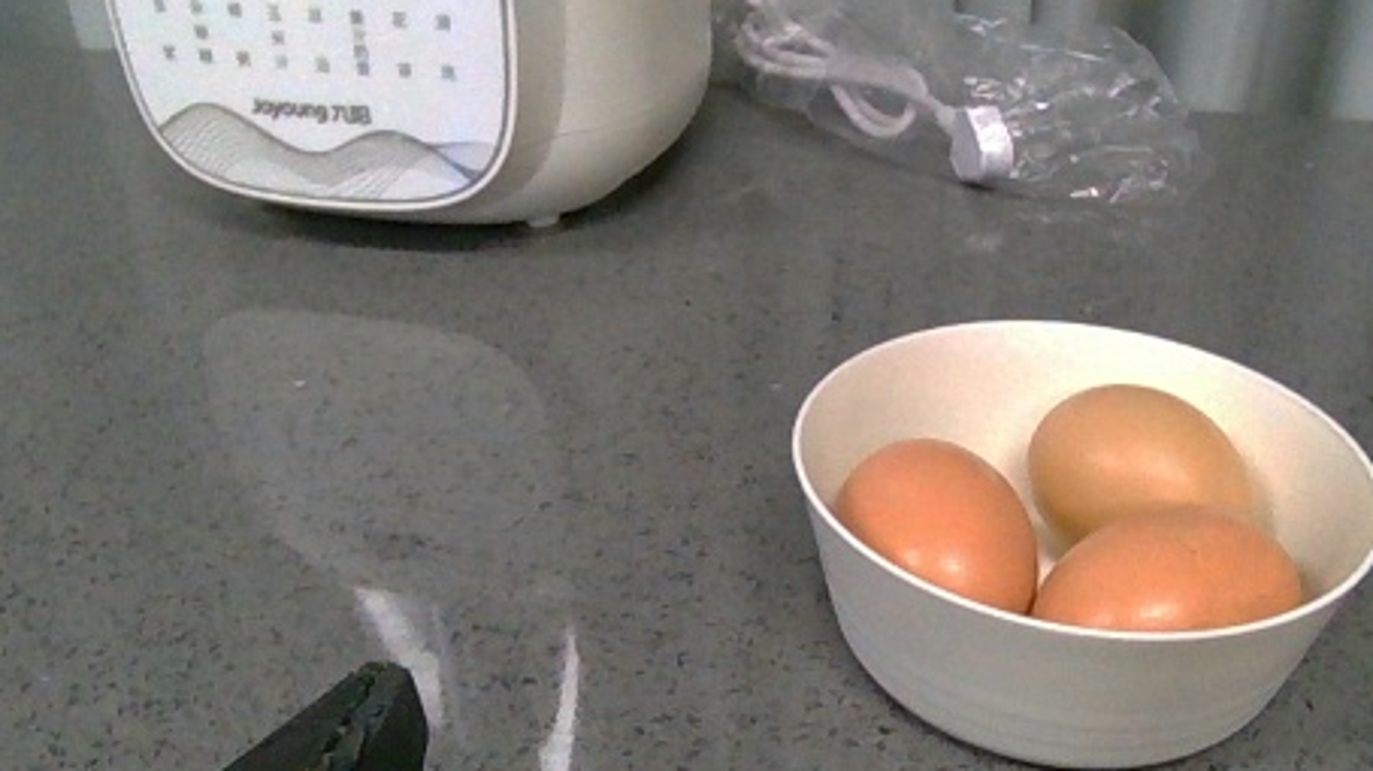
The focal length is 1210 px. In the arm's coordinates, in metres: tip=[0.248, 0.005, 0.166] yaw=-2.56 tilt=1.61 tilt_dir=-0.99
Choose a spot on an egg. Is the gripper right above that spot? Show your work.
Egg: pixel (920, 500)
Where the gripper would land: below the picture
Gap right in the picture ≈ 0.016 m
Gap up in the picture ≈ 0.131 m
Picture right, in the arm's axes = (cos(yaw), sin(yaw)) = (cos(-2.56), sin(-2.56)) = (-0.836, -0.549)
Picture up, in the arm's axes = (-sin(yaw), cos(yaw)) = (0.549, -0.836)
Move = gap right × picture right + gap up × picture up = 0.016 × (-0.836, -0.549) + 0.131 × (0.549, -0.836) = (0.059, -0.118) m
Target = tip + move = (0.248, 0.005) + (0.059, -0.118) = (0.307, -0.113) m
Length of the move = √(0.059² + (-0.118)²) = 0.132 m
Lined up (within 0.02 m)? 0.132 ≥ 0.02, so no
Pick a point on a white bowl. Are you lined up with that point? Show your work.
White bowl: pixel (1035, 690)
Where the gripper would land: below the picture
Gap right in the picture ≈ 0.034 m
Gap up in the picture ≈ 0.089 m
Picture right, in the arm's axes = (cos(yaw), sin(yaw)) = (cos(-2.56), sin(-2.56)) = (-0.836, -0.549)
Picture up, in the arm's axes = (-sin(yaw), cos(yaw)) = (0.549, -0.836)
Move = gap right × picture right + gap up × picture up = 0.034 × (-0.836, -0.549) + 0.089 × (0.549, -0.836) = (0.020, -0.093) m
Target = tip + move = (0.248, 0.005) + (0.020, -0.093) = (0.268, -0.088) m
Length of the move = √(0.020² + (-0.093)²) = 0.095 m
Lined up (within 0.02 m)? 0.095 ≥ 0.02, so no
